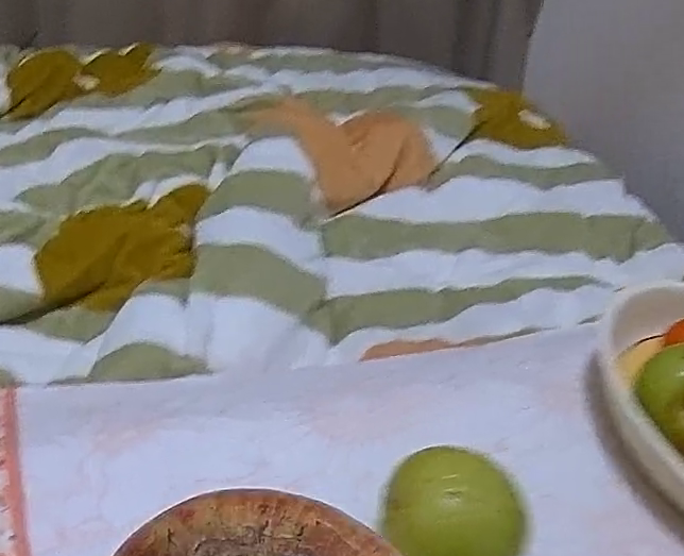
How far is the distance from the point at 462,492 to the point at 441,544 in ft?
0.06

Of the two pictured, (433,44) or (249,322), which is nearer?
(249,322)

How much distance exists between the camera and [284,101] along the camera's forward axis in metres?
1.00

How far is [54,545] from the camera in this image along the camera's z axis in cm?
26.1

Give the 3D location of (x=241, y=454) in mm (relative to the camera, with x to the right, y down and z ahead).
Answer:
(-41, 71, 315)

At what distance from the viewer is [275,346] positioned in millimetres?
623

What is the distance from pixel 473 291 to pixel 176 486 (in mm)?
529

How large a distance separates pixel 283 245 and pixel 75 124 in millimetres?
395

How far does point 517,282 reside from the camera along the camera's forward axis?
799 millimetres

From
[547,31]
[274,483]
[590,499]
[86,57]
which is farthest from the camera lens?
[547,31]

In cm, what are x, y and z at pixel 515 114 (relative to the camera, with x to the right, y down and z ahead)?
(26.8, -26.2, 120.5)

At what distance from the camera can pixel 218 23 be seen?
1.38 metres

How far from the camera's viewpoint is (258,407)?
1.129 feet

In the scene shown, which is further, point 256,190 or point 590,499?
point 256,190

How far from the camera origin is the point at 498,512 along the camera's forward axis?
259 millimetres

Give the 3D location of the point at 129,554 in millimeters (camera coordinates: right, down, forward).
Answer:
(-37, 48, 129)

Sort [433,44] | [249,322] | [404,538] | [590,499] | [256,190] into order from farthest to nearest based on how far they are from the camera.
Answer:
[433,44] → [256,190] → [249,322] → [590,499] → [404,538]

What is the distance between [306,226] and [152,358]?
10.48 inches

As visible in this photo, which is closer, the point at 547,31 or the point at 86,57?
the point at 86,57

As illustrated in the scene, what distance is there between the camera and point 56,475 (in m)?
0.29

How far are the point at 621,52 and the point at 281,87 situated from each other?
0.56 m

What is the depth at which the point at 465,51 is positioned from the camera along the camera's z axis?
155.3 centimetres

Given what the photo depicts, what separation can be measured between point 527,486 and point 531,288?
46.9 cm
